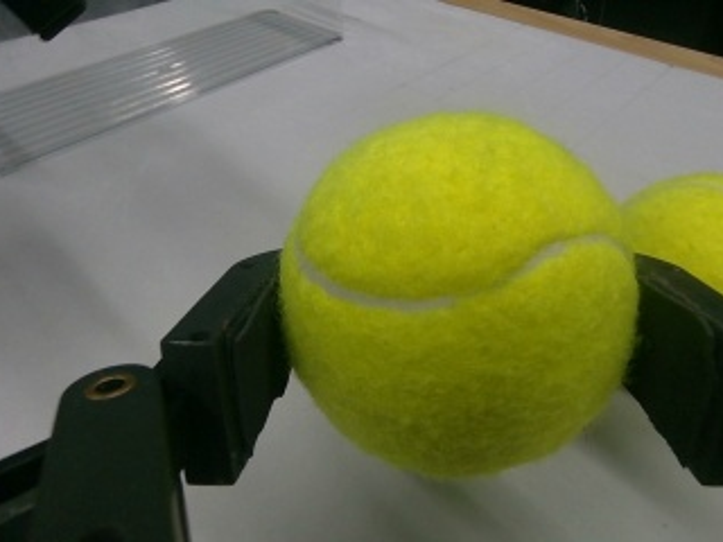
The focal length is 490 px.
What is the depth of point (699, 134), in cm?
27.3
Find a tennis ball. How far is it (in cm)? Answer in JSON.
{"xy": [459, 290], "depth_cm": 5.5}
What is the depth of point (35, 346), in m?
0.168
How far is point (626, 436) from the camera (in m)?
0.147
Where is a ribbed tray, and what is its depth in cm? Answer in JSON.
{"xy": [32, 118], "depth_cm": 27.8}
